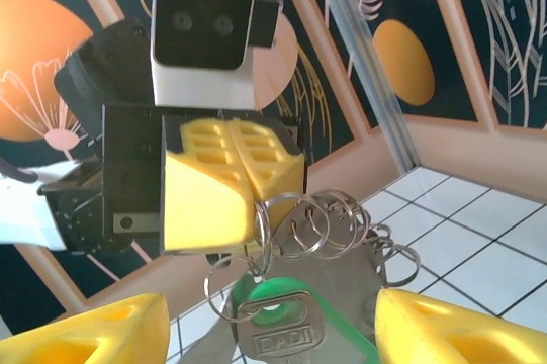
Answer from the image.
would 1.1 cm of forward travel leave the gripper short of the green key seen at [281, 325]
Return a boolean.
True

how much do i slide the jaws over and up or down so they're lined up on the green key seen at [281, 325]
In cm, please.
right 0.4 and down 3.2

